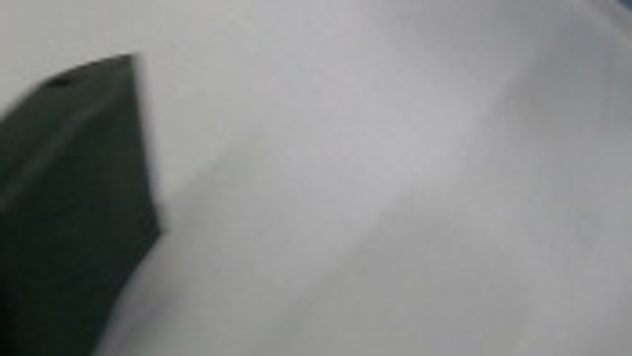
Estimate the distance that separates the surface at (288, 223) and the surface at (455, 125). Measure in mm.
33mm
Quick one: the surface at (110, 5) or the surface at (118, 114), which is farther out from the camera?
the surface at (110, 5)
what is distance of the surface at (499, 19) to the camera
Measure in mm.
139mm
